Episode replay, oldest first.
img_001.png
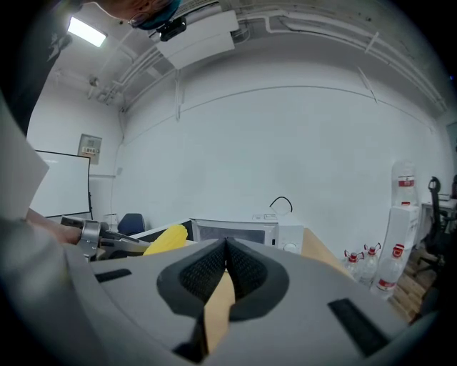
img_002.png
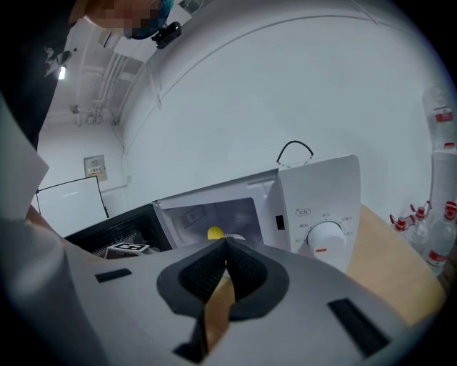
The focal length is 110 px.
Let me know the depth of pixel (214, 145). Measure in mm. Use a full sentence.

The scene depth at pixel (214, 145) is 760 millimeters.

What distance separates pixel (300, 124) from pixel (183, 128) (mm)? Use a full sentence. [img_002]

The direct distance between pixel (300, 124) and pixel (183, 128) works out to 897 millimeters.

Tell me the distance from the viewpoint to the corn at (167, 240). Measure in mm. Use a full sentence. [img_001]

The depth of the corn at (167, 240) is 177 millimeters.

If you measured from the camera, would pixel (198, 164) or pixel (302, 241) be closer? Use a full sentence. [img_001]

The nearer to the camera, of pixel (198, 164) and pixel (302, 241), is pixel (302, 241).

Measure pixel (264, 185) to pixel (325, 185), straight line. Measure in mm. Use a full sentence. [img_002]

In the real scene, pixel (264, 185) and pixel (325, 185) are separated by 68 millimeters, point to point.

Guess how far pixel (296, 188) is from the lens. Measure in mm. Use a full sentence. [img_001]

Judging by eye, pixel (296, 188) is 774 millimeters from the camera.

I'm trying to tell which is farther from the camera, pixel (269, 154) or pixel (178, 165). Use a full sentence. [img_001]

Between pixel (269, 154) and pixel (178, 165), the greater distance from the camera belongs to pixel (178, 165).

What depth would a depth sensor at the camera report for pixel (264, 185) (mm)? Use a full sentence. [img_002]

The photo places pixel (264, 185) at a depth of 130 millimeters.

